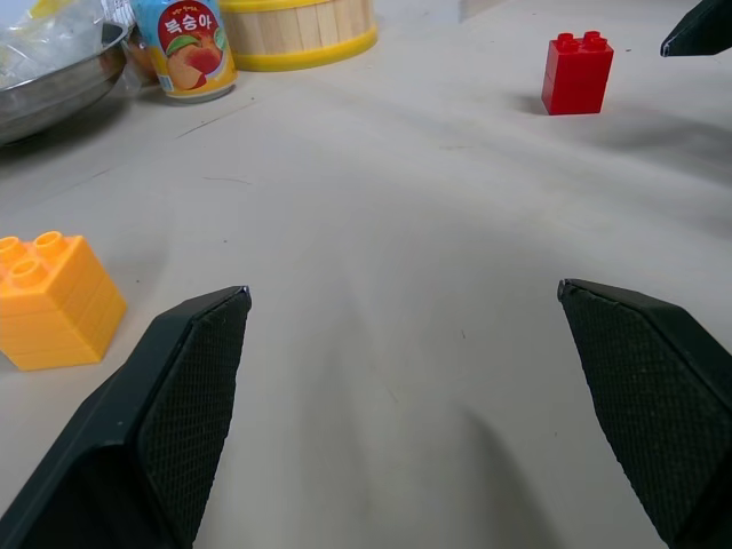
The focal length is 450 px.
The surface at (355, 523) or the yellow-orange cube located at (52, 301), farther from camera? The yellow-orange cube located at (52, 301).
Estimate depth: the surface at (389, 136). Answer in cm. 28.2cm.
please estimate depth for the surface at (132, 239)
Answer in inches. 8.7in.
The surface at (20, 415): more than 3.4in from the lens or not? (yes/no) Yes.
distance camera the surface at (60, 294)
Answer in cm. 14.7cm.
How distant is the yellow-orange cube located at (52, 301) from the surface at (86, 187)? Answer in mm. 156mm.
